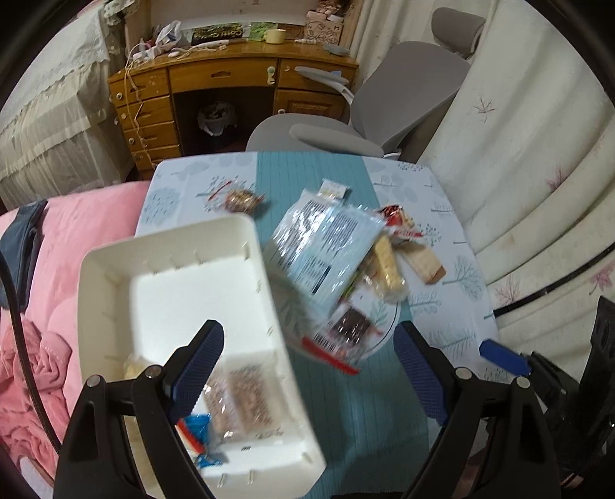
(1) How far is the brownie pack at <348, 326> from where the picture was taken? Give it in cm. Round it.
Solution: 30 centimetres.
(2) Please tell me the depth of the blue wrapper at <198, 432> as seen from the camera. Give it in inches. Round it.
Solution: 8 inches.
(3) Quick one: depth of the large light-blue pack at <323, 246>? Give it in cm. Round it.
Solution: 30 centimetres.
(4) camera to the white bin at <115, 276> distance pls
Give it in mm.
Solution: 265 millimetres.
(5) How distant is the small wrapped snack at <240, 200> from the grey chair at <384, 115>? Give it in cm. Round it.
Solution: 56 centimetres.
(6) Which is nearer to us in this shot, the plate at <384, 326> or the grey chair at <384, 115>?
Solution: The plate.
